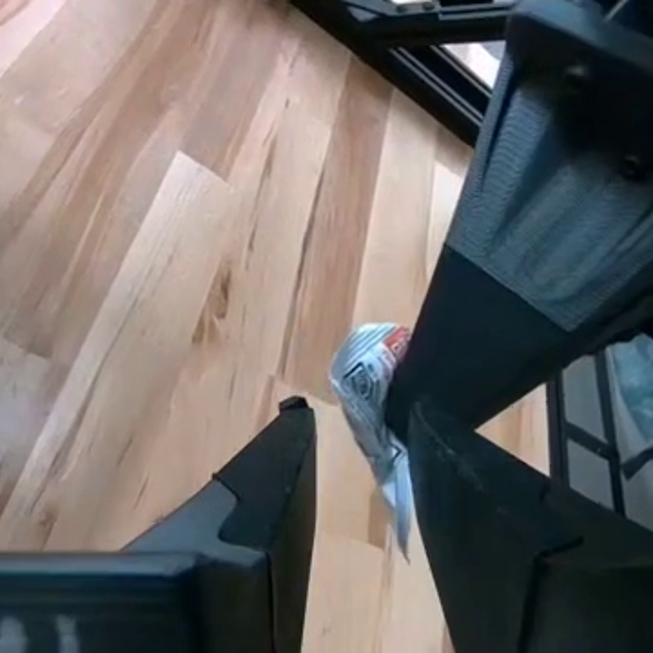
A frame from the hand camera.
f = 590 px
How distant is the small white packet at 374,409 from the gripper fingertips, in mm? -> ~11 mm
